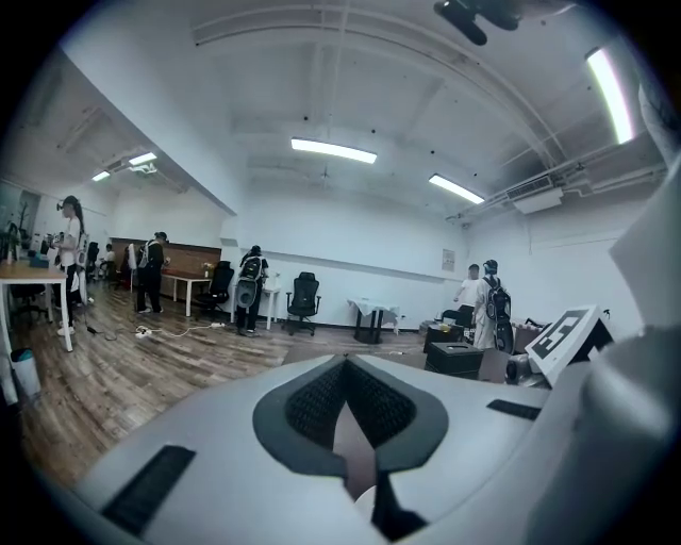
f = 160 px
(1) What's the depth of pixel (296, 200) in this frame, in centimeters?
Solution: ~327.0 centimeters.
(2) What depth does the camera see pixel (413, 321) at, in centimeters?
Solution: ~372.5 centimeters.
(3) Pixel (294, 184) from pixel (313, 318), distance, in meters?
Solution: ~3.016 meters.
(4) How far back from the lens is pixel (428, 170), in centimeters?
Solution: ~263.2 centimeters.
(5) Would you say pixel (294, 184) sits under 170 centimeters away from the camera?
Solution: No.
